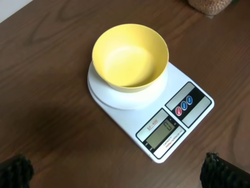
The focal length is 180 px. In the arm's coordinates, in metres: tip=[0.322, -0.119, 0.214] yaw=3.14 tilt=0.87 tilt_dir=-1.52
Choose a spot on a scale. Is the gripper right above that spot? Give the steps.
Scale: at (130, 120)
Where the gripper would land: (125, 177)
Offset right in the image ~ 0.010 m
Offset up in the image ~ 0.088 m
Image right, in the arm's axes = (cos(yaw), sin(yaw)) = (cos(3.14), sin(3.14)) = (-1.000, 0.002)
Image up, in the arm's axes = (-sin(yaw), cos(yaw)) = (-0.002, -1.000)
Move = offset right * image right + offset up * image up = 0.010 * (-1.000, 0.002) + 0.088 * (-0.002, -1.000) = (-0.010, -0.088) m
Goal = tip + move = (0.322, -0.119) + (-0.010, -0.088) = (0.312, -0.207) m
Distance to move = sqrt((-0.010)**2 + (-0.088)**2) = 0.089 m
Lined up (within 0.02 m)? 0.089 >= 0.02, so no
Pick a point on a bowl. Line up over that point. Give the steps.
Bowl: at (106, 51)
Where the gripper would land: (125, 177)
Offset right in the image ~ -0.031 m
Offset up in the image ~ 0.202 m
Image right, in the arm's axes = (cos(yaw), sin(yaw)) = (cos(3.14), sin(3.14)) = (-1.000, 0.002)
Image up, in the arm's axes = (-sin(yaw), cos(yaw)) = (-0.002, -1.000)
Move = offset right * image right + offset up * image up = -0.031 * (-1.000, 0.002) + 0.202 * (-0.002, -1.000) = (0.031, -0.202) m
Goal = tip + move = (0.322, -0.119) + (0.031, -0.202) = (0.353, -0.321) m
Distance to move = sqrt(0.031**2 + (-0.202)**2) = 0.204 m
Lined up already (within 0.02 m)? 0.204 >= 0.02, so no
